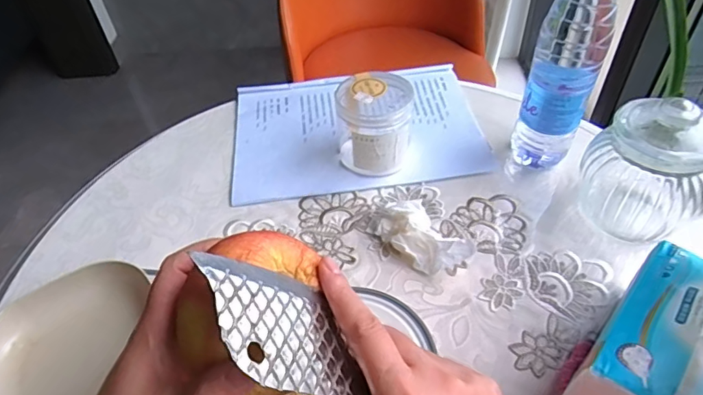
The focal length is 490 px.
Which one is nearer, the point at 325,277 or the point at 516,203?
the point at 325,277

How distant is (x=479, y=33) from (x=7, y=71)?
5.582ft

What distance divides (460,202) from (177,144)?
1.153ft

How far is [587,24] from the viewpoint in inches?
15.49

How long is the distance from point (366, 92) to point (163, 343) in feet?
1.080

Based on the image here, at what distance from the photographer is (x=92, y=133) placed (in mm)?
1884

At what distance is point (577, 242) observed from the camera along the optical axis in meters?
0.468

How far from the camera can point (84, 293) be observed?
0.427m

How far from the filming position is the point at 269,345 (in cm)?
21.8

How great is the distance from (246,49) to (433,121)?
155.6cm

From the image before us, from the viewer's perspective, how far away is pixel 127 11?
190.6 cm

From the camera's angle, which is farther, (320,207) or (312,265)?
(320,207)

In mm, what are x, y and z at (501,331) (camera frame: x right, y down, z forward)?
(125, 112, 409)

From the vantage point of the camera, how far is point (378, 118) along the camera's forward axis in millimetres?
503

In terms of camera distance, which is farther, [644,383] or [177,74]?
[177,74]

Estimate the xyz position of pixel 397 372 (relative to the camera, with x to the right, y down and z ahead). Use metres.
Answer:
(0.022, 0.085, 0.236)

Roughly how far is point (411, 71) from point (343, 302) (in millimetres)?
471

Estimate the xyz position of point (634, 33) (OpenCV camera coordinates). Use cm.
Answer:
(57.3, -33.3, 99.6)

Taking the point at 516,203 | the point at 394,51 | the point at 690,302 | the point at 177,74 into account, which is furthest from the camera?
the point at 177,74

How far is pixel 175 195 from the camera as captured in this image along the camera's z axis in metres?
0.537

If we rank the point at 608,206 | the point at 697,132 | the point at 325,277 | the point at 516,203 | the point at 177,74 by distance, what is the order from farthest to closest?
1. the point at 177,74
2. the point at 516,203
3. the point at 608,206
4. the point at 697,132
5. the point at 325,277

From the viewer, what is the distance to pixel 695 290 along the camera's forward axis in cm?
32.4

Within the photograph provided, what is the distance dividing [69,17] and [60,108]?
34.2cm
